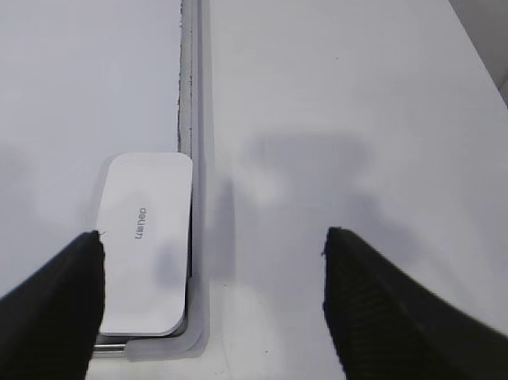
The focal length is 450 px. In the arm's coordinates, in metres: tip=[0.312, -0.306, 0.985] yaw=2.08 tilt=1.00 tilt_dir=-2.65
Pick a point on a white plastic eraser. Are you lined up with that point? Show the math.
White plastic eraser: pixel (145, 208)
Where the gripper would land if it went straight down: (202, 370)
Error right in the picture ≈ -0.038 m
Error up in the picture ≈ 0.094 m
Picture right, in the arm's axes = (cos(yaw), sin(yaw)) = (cos(2.08), sin(2.08)) = (-0.487, 0.873)
Picture up, in the arm's axes = (-sin(yaw), cos(yaw)) = (-0.873, -0.487)
Move = error right * picture right + error up * picture up = -0.038 * (-0.487, 0.873) + 0.094 * (-0.873, -0.487) = (-0.064, -0.079) m
Goal = tip + move = (0.312, -0.306) + (-0.064, -0.079) = (0.248, -0.385) m
Length of the move = sqrt((-0.064)^2 + (-0.079)^2) = 0.102 m
Lined up (within 0.02 m)? 0.102 >= 0.02, so no
